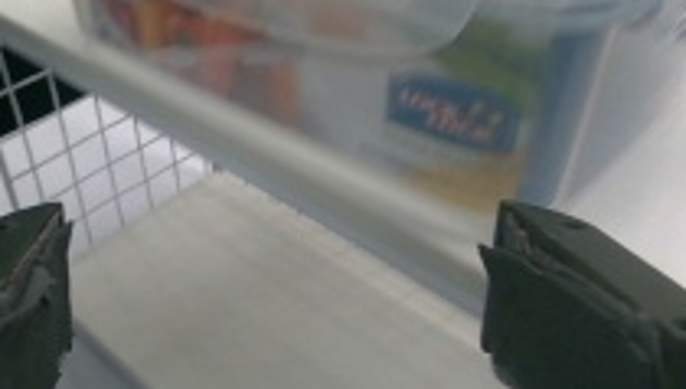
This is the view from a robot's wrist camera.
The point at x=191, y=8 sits 0.201 m from the camera.
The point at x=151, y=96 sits 0.225 m from the camera.
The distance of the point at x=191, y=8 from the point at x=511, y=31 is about 0.096 m.
